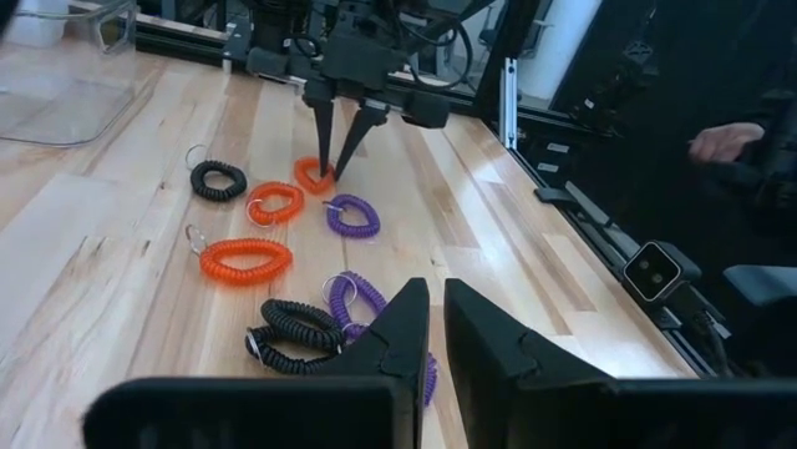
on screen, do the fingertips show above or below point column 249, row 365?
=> above
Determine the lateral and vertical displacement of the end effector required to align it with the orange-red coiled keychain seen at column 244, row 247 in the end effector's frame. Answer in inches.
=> 4.9 in left, 2.2 in down
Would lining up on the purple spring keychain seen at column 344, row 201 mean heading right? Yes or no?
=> no
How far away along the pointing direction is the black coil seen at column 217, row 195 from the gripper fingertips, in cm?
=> 22.3 cm
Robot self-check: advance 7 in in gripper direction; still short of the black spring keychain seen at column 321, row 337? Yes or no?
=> no
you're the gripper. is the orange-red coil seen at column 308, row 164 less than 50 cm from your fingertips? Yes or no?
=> yes
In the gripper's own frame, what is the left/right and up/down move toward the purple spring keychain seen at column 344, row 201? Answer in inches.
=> 2.5 in left, 1.9 in down
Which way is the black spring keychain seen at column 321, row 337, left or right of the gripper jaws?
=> left
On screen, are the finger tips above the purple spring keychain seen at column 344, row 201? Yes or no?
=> no
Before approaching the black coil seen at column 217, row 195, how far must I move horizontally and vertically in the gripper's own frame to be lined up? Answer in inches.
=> 6.4 in left, 1.2 in down
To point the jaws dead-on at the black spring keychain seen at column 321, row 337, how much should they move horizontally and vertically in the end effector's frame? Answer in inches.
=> 2.2 in left, 3.3 in down
